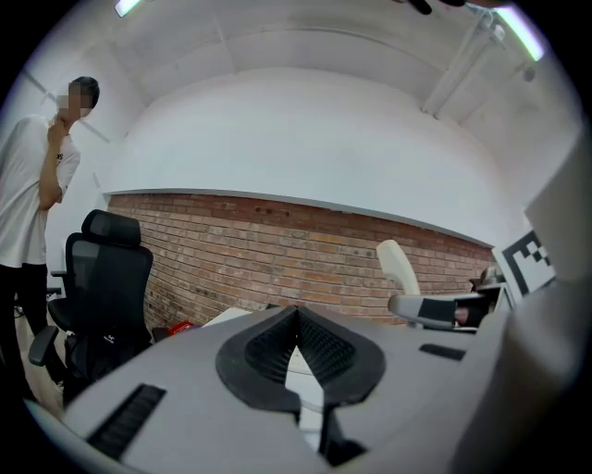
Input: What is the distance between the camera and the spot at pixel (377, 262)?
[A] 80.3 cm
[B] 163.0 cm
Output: A
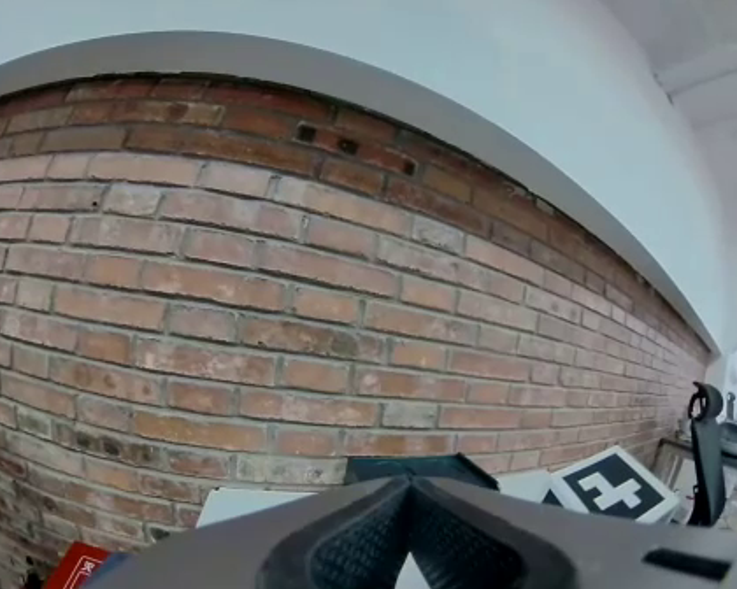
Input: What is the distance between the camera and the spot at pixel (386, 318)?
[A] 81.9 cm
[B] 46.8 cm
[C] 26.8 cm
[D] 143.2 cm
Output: B
